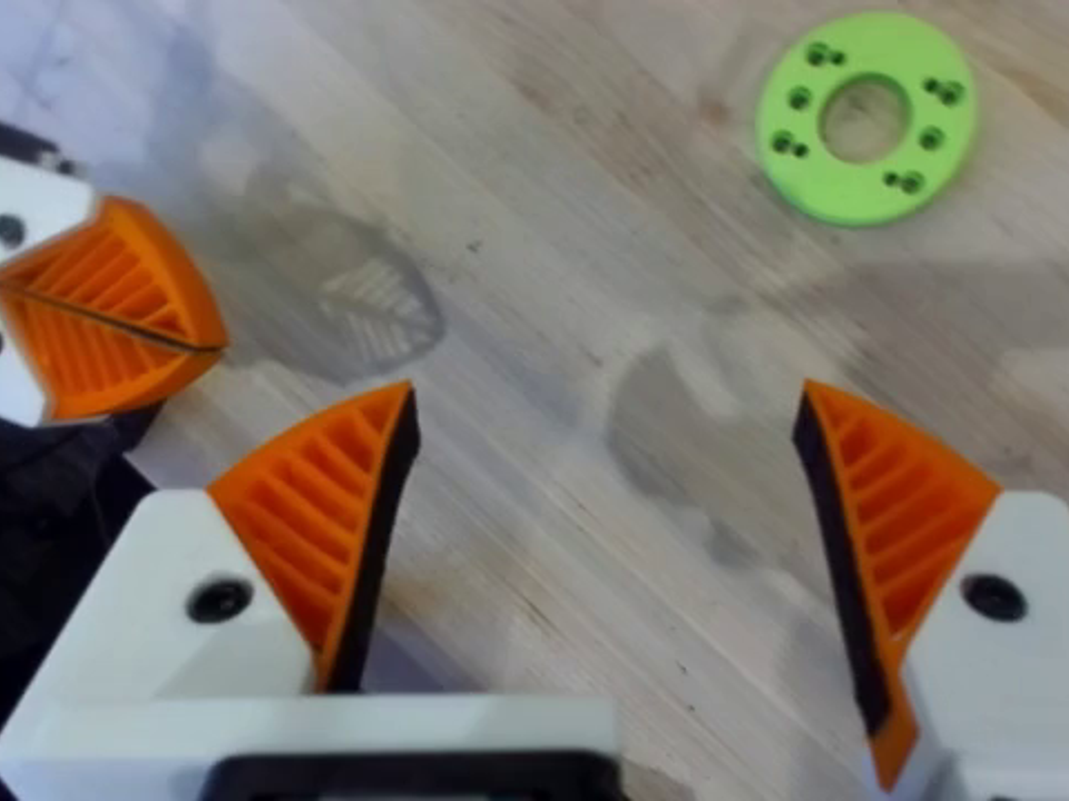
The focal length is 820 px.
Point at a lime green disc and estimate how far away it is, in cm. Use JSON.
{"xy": [880, 45], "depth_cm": 34.7}
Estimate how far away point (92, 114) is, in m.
0.48
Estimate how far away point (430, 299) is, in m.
0.43
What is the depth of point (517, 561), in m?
0.44
